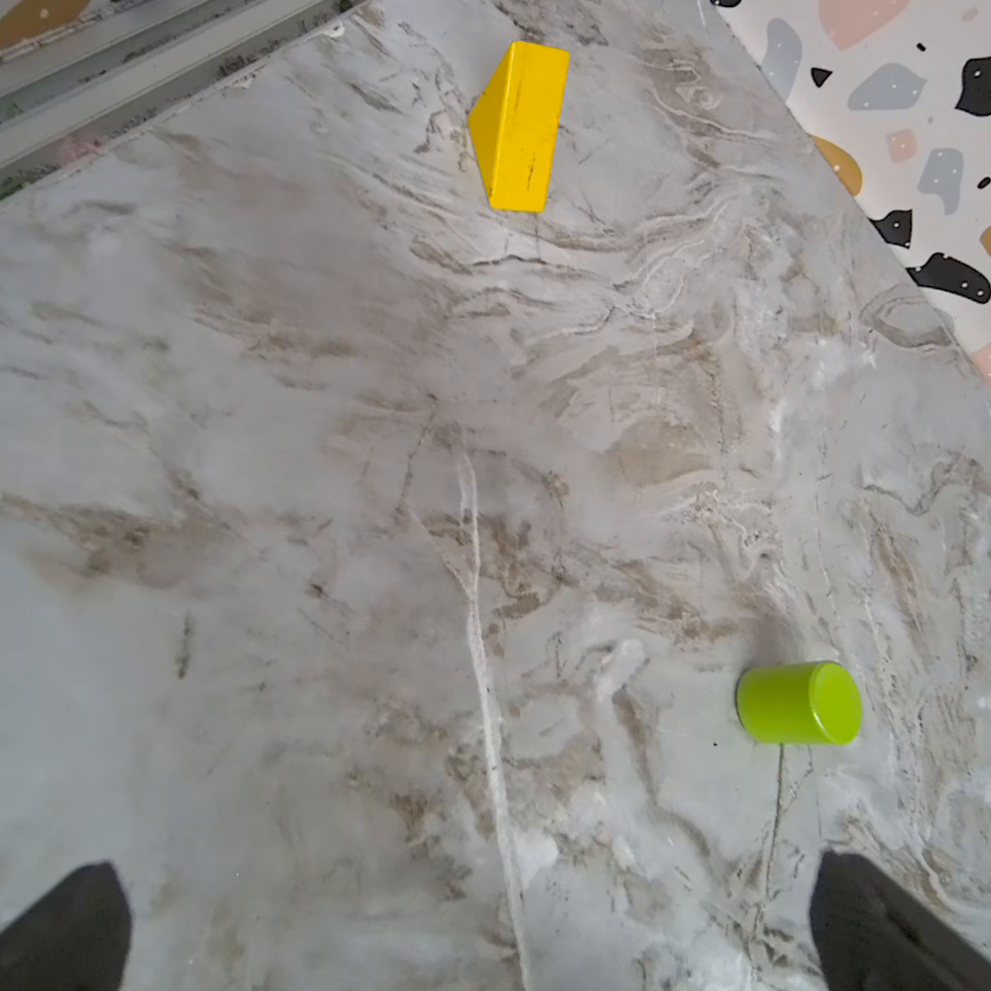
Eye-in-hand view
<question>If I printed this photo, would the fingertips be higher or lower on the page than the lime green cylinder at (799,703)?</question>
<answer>lower</answer>
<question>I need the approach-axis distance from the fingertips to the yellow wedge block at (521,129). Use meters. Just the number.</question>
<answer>0.262</answer>
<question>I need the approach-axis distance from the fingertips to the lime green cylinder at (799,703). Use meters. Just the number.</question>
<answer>0.147</answer>
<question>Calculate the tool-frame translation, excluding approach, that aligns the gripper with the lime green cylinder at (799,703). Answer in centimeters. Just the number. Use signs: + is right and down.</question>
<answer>12.8, 9.6</answer>
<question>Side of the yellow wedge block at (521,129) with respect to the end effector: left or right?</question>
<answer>right</answer>
